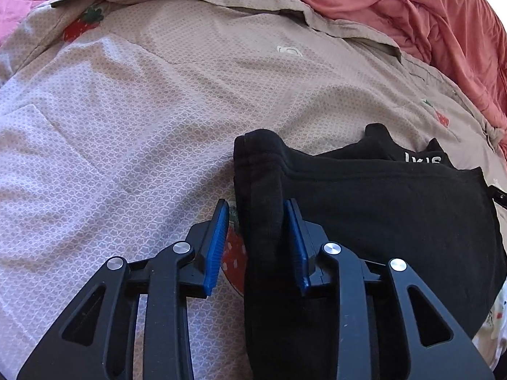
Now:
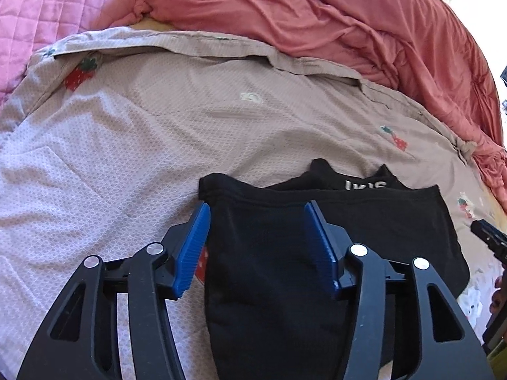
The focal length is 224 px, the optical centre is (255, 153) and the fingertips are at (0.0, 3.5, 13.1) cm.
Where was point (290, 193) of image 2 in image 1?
[348, 162]
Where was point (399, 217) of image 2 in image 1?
[454, 198]
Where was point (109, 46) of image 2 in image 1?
out of view
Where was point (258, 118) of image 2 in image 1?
[301, 73]
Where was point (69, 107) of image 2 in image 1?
[64, 57]
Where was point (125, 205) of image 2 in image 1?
[123, 176]
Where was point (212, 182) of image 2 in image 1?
[256, 142]
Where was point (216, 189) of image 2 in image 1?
[261, 153]
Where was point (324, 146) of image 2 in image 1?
[376, 112]
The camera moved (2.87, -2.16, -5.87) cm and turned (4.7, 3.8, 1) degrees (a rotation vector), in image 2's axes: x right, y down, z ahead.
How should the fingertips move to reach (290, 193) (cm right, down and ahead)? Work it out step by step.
Same point in image 1: (348, 162)
Lens distortion: too large to triangulate
Depth by eye ≈ 21.7 cm
Right of the camera = (x - centre x) * depth / focal length = (290 - 255) * 21.7 / 224 = 3.4 cm
Down from the camera = (y - centre y) * depth / focal length = (193 - 153) * 21.7 / 224 = 3.9 cm
Offset = (right, down, depth) - fingertips = (3.4, 3.9, 21.7) - (0.0, 3.5, 13.1) = (3.4, 0.4, 8.6) cm
If I closed now, would that point be between the fingertips? no
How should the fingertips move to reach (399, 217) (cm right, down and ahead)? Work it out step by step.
Same point in image 1: (454, 198)
Lens distortion: too large to triangulate
Depth by eye ≈ 25.1 cm
Right of the camera ≈ 19.8 cm
Down from the camera ≈ 8.8 cm
Offset = (right, down, depth) - fingertips = (19.8, 8.8, 25.1) - (0.0, 3.5, 13.1) = (19.8, 5.3, 12.0) cm
If I closed now, would that point be between the fingertips? no
